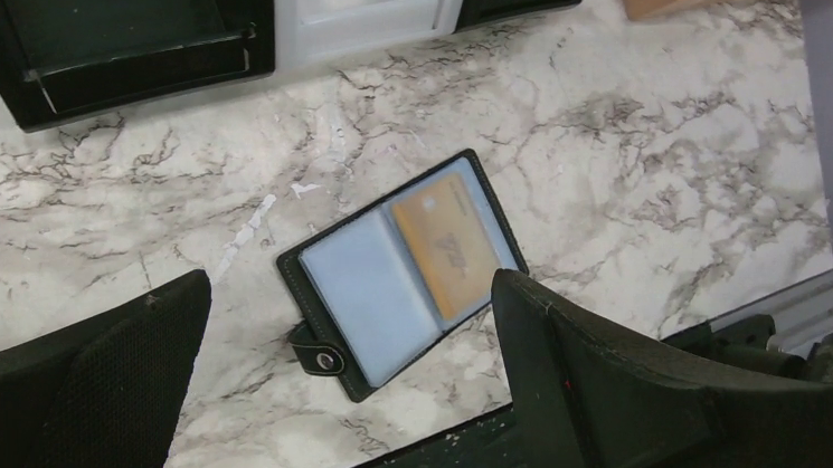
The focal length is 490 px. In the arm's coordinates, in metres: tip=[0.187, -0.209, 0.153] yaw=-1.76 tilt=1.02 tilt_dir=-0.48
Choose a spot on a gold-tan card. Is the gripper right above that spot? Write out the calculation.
Gold-tan card: pixel (446, 245)
Spot straight below the gripper: (254, 269)
Gap right in the image: about 0.124 m
Gap up in the image: about 0.013 m
Image right, in the arm's axes = (cos(yaw), sin(yaw)) = (cos(-1.76), sin(-1.76)) = (-0.188, -0.982)
Image up, in the arm's axes = (-sin(yaw), cos(yaw)) = (0.982, -0.188)
Move = gap right * image right + gap up * image up = 0.124 * (-0.188, -0.982) + 0.013 * (0.982, -0.188) = (-0.011, -0.124) m
Target = tip + move = (0.187, -0.209) + (-0.011, -0.124) = (0.176, -0.333) m
Distance to move = sqrt((-0.011)^2 + (-0.124)^2) = 0.124 m
Lined up (within 0.02 m)? 0.124 >= 0.02, so no
